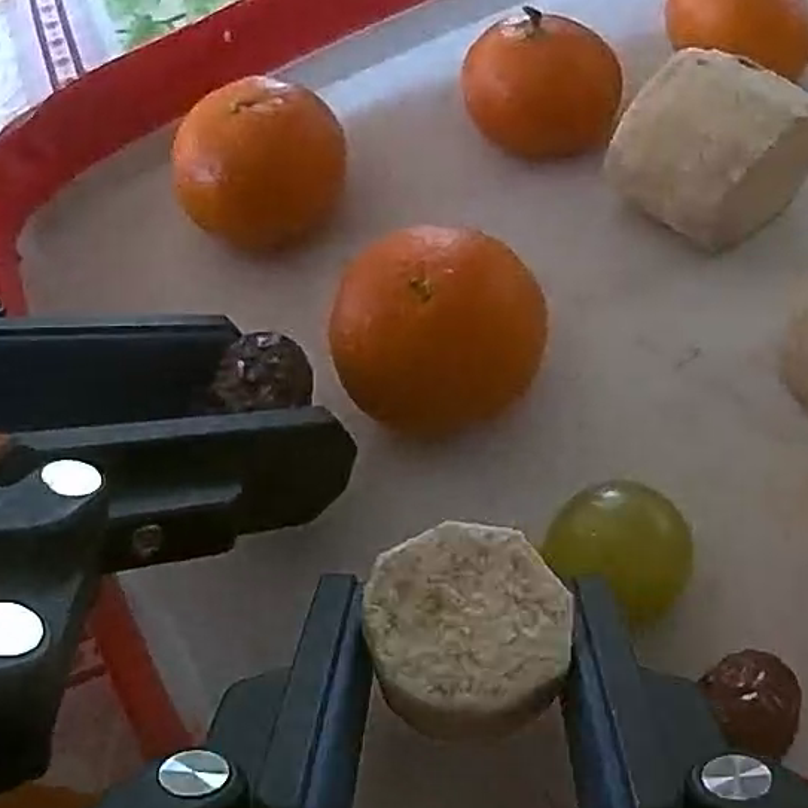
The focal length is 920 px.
The breadth of the pale round chunk at x=463, y=613 is about 0.9in.
The distance from the camera to the pale round chunk at x=463, y=613 is 4.0in.
